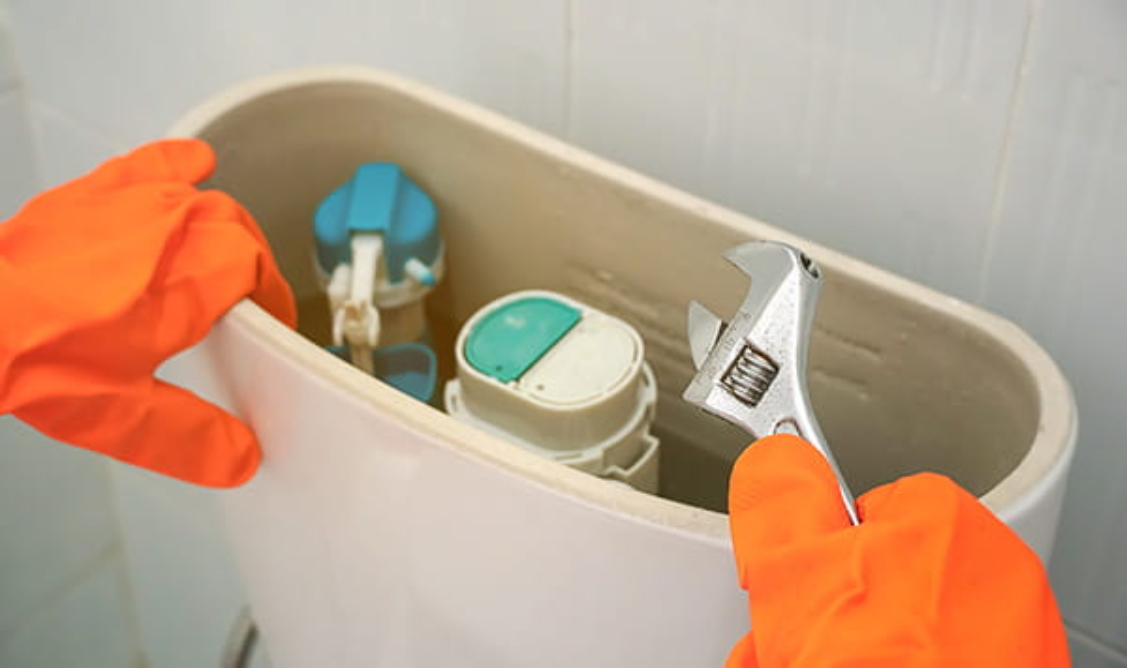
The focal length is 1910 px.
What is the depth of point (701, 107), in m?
0.88
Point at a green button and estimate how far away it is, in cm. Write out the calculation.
Location: (519, 336)
Opposite edges: (470, 363), (573, 306)
Apparent span = √((573 − 470)² + (363 − 306)²) = 118 px
True span ≈ 5.1 cm
Distance = focal length × true span ÷ apparent span = 1910 × 5.1 ÷ 118 = 82.6 cm
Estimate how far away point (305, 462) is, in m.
0.77
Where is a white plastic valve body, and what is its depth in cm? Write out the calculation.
Location: (560, 385)
Opposite edges: (464, 325), (658, 451)
Apparent span = √((658 − 464)² + (451 − 325)²) = 231 px
True span ≈ 9.8 cm
Distance = focal length × true span ÷ apparent span = 1910 × 9.8 ÷ 231 = 81.0 cm
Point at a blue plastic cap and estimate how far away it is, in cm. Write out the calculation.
Location: (378, 216)
Opposite edges: (314, 216), (436, 222)
Apparent span = √((436 − 314)² + (222 − 216)²) = 122 px
True span ≈ 5.7 cm
Distance = focal length × true span ÷ apparent span = 1910 × 5.7 ÷ 122 = 89.2 cm
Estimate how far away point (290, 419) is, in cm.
76.4
